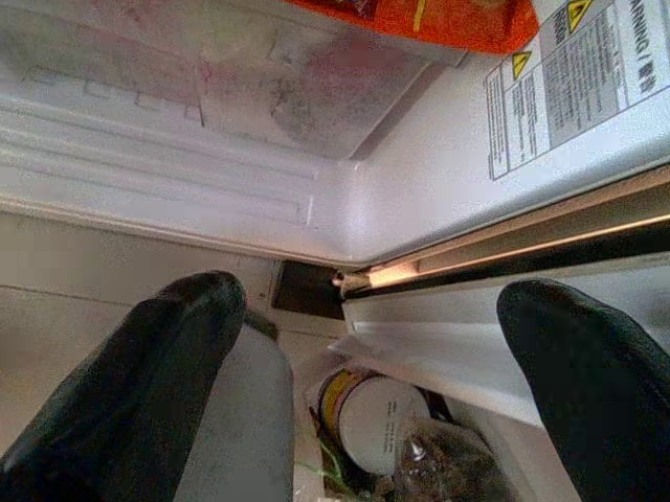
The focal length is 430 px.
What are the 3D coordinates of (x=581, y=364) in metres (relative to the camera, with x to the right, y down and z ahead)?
(0.045, 0.022, 0.077)

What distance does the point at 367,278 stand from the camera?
16.08 inches

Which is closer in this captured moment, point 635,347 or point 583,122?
point 635,347

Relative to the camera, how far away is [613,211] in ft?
0.457

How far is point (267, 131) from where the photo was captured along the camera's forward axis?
36.6cm

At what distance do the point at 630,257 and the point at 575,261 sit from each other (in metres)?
0.024

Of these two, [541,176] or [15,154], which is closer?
[541,176]

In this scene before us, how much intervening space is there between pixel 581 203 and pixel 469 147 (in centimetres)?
7.7

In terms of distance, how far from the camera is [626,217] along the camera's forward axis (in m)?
0.133

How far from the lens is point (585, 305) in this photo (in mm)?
78

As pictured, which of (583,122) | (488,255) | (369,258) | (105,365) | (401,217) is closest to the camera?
(105,365)

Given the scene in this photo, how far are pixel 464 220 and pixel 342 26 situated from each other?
115mm

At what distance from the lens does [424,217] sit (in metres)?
0.271

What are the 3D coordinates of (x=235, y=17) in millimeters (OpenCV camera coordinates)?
(-52, -119, 220)

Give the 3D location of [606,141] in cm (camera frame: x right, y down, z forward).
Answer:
(8.5, -3.3, 13.3)

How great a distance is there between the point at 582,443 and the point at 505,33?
0.160 meters

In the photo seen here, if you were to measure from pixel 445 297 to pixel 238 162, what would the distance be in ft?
0.792

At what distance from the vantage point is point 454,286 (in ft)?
0.741

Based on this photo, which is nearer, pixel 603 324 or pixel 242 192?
pixel 603 324

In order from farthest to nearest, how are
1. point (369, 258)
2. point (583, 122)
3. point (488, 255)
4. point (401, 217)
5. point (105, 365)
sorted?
point (369, 258) → point (401, 217) → point (488, 255) → point (583, 122) → point (105, 365)

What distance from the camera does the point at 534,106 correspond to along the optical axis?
166 millimetres

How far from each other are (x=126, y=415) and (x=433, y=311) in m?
0.213

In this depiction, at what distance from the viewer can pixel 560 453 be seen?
0.273 feet
